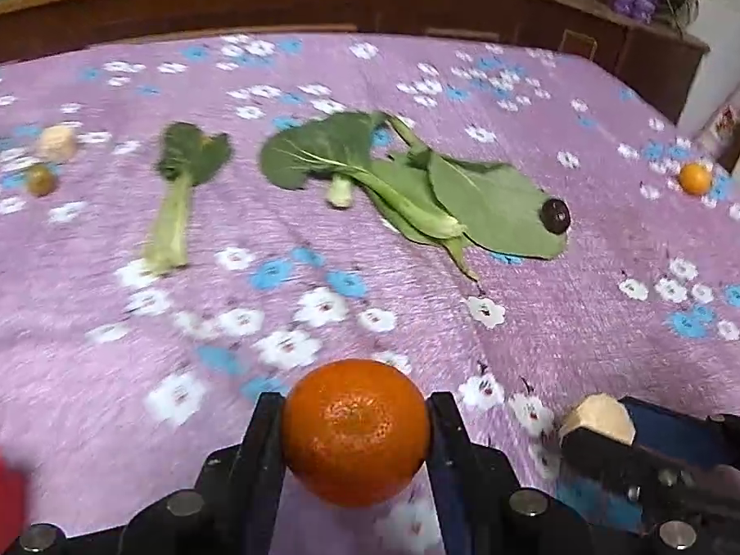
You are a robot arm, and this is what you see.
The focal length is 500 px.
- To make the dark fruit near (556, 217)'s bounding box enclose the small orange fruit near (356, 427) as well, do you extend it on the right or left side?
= left
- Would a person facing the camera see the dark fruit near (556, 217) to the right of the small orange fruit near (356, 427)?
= no
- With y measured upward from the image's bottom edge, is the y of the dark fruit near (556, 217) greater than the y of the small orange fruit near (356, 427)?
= yes
